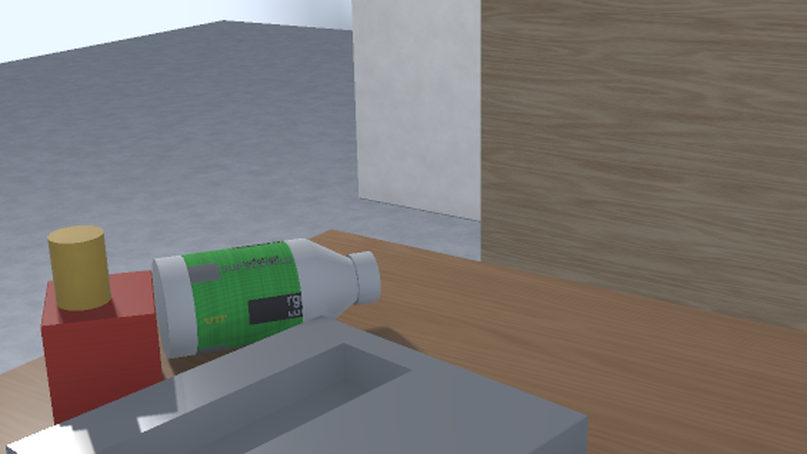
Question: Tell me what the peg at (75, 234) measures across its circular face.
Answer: ~2.7cm

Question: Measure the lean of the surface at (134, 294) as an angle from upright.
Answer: ~90 degrees

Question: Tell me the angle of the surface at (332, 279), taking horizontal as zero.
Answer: ~67 degrees

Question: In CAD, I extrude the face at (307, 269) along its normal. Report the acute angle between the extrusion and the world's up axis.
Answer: ~47 degrees

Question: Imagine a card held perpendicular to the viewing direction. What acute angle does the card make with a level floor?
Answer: ~71 degrees

